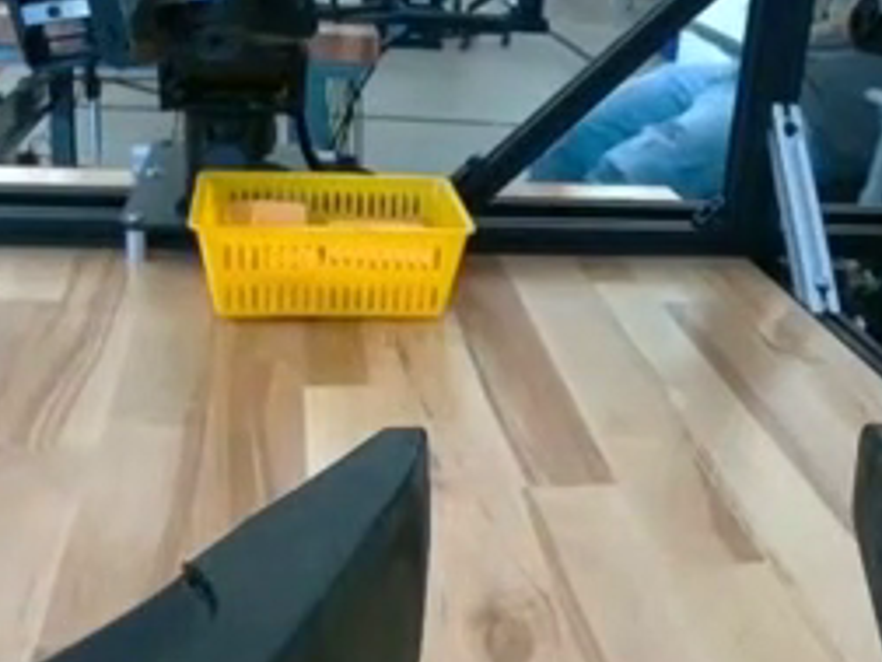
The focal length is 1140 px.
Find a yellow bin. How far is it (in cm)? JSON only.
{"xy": [358, 264], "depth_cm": 62.7}
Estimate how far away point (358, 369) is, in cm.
57.8
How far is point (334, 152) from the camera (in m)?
0.76
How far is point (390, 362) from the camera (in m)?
0.59
